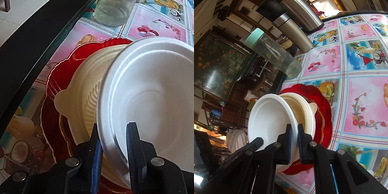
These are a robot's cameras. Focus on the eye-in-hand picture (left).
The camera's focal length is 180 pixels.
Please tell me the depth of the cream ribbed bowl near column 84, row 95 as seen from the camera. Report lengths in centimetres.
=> 14.2 cm
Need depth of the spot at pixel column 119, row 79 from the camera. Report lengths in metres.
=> 0.122 m
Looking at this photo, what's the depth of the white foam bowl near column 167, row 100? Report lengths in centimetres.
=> 16.2 cm
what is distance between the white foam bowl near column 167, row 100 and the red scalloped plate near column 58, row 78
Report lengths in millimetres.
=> 110 mm
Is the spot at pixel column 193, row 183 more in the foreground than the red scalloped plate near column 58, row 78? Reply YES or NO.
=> YES
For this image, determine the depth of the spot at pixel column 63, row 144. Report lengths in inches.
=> 6.0 in
